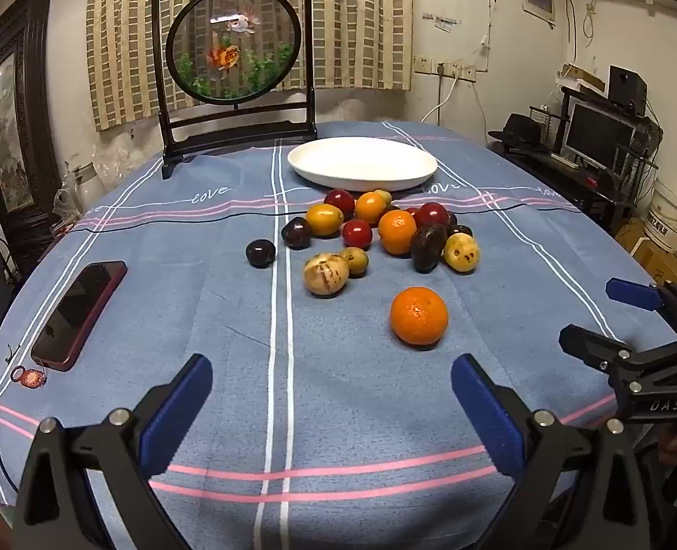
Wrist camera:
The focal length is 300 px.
camera to the counter at (x=244, y=351) distance pls
[centimetres] Roughly is fine. 21 centimetres
When you look at this photo, can you tell me which of the two, the spot at pixel (x=518, y=279) or the white plate at (x=363, y=164), is positioned farther away from the camera that took it? The white plate at (x=363, y=164)
depth from camera for the spot at pixel (x=425, y=195)
[centimetres] Roughly is fine. 42 centimetres
how far away is the spot at pixel (x=408, y=342) from the camera in this shot
[centimetres] Roughly is fine. 21 centimetres
36 centimetres — is the spot at pixel (x=417, y=361) closer than that to the camera? Write 1 for yes and 0 for no. 1
